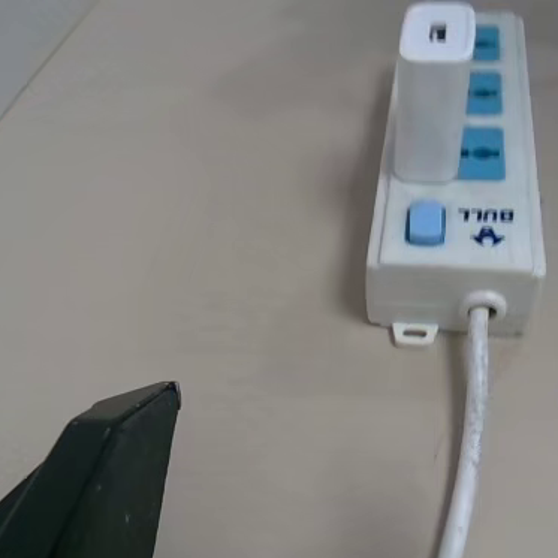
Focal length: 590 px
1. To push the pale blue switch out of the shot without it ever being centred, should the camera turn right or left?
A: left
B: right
A
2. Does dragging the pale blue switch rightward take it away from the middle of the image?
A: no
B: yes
B
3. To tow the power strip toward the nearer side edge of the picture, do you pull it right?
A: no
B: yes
B
